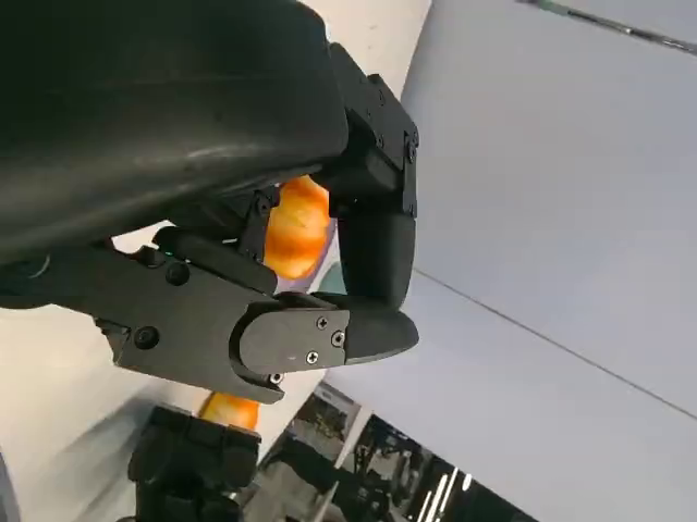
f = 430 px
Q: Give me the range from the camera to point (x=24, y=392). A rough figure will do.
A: 22 cm.
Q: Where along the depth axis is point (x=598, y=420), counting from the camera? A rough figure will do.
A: 65 cm.
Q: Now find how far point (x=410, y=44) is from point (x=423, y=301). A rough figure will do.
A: 39 cm.
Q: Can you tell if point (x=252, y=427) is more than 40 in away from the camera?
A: Nope.
